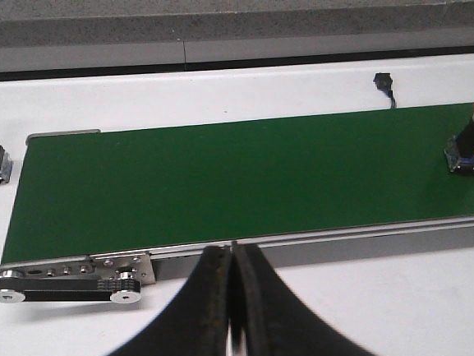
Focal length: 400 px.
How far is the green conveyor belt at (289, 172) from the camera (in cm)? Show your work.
Actual size ≈ 43.4 cm
Edges: (15, 200), (443, 157)
Size in the image = sqrt((443 - 15)^2 + (200 - 157)^2) = 430 px
Distance from the camera = focal length * actual size / size in the image = 400 * 43.4 / 430 = 40.4 cm
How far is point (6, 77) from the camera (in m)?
0.59
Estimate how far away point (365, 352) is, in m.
0.06
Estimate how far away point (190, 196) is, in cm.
39.4
